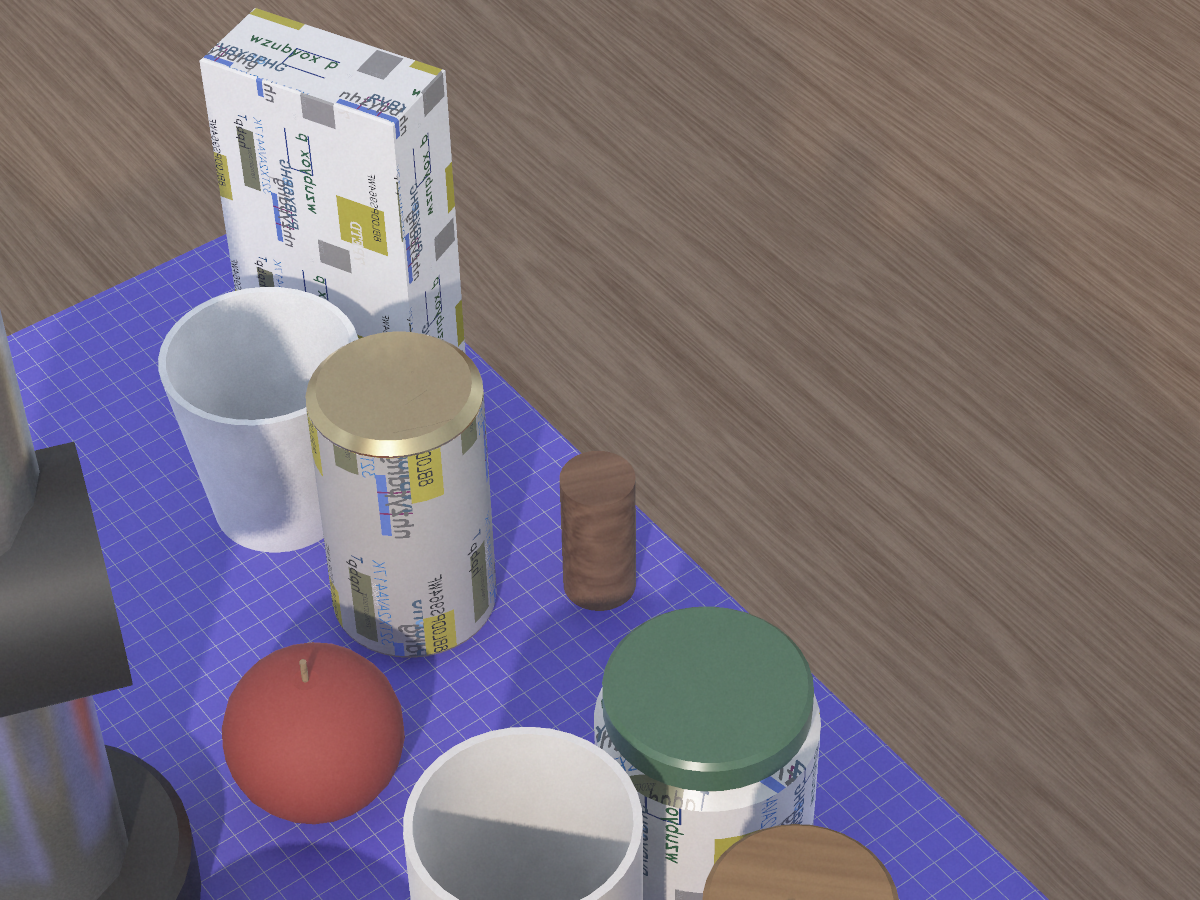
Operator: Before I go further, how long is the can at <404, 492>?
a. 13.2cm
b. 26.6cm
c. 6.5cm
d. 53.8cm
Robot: a
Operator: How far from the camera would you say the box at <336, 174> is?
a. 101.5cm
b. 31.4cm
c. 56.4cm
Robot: a
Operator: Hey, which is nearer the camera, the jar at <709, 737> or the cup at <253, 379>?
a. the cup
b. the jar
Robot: b
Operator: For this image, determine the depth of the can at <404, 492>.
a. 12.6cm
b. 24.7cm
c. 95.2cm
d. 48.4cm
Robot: c
